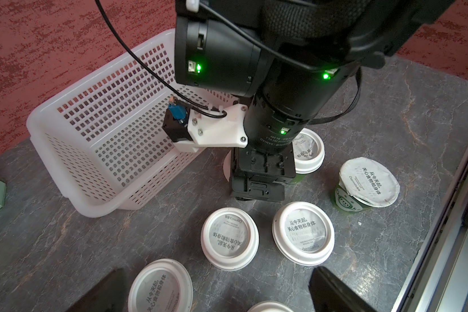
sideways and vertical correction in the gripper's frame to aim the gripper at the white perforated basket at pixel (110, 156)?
0.225 m to the left, 0.070 m down

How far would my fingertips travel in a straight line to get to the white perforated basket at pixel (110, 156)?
0.383 m

